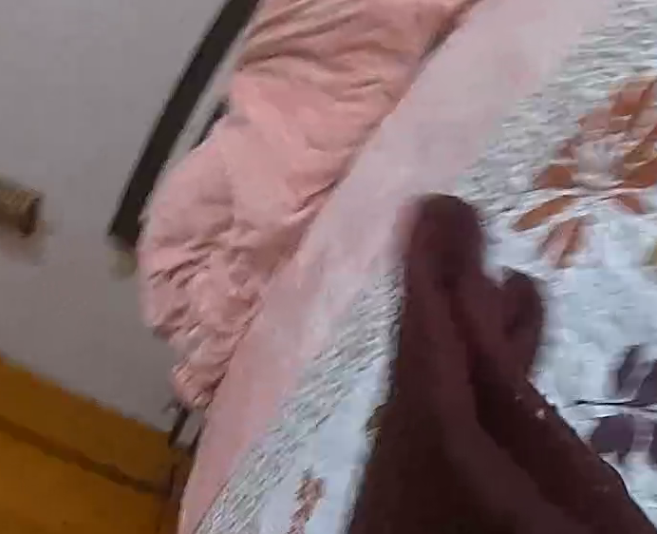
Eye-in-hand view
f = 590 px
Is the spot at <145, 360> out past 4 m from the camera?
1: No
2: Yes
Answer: 1
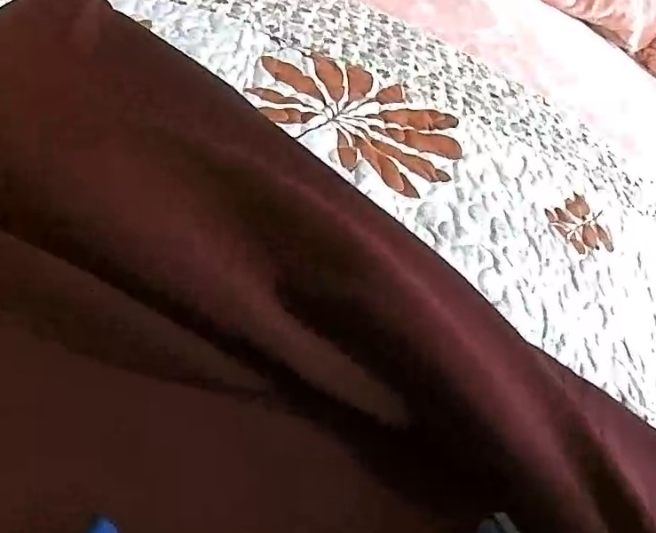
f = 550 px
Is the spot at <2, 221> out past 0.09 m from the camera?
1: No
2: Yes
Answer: 2
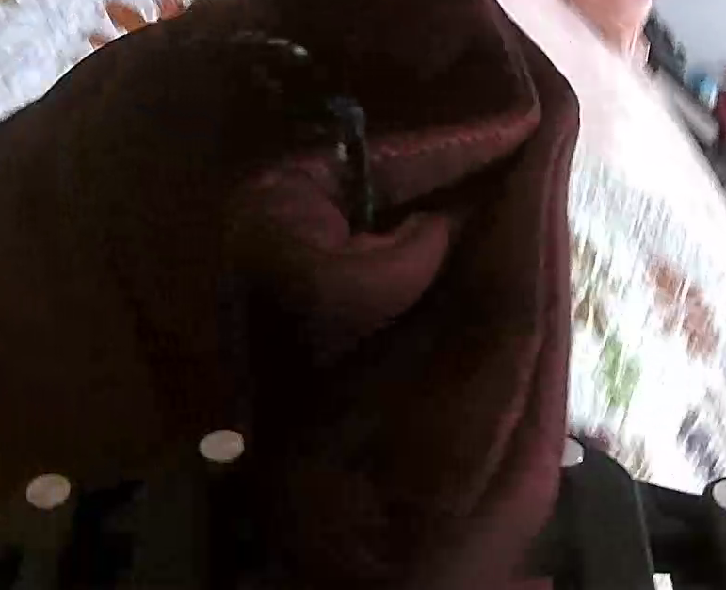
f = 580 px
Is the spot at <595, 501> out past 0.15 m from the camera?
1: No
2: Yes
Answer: 1
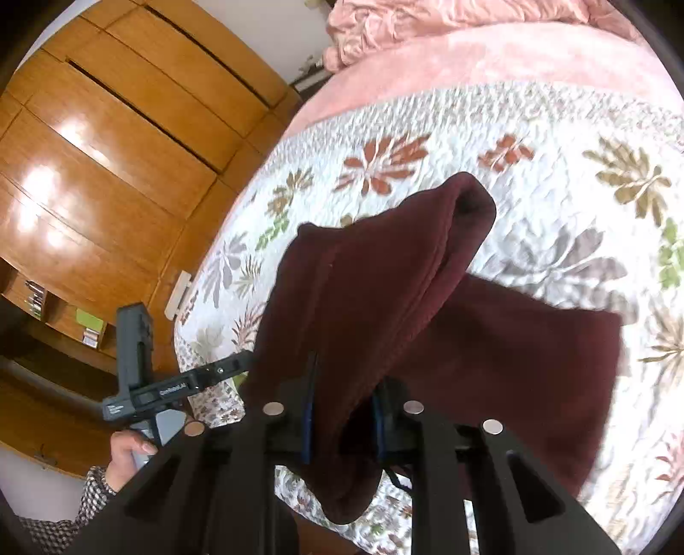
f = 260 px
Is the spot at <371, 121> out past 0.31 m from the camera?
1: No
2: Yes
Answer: 2
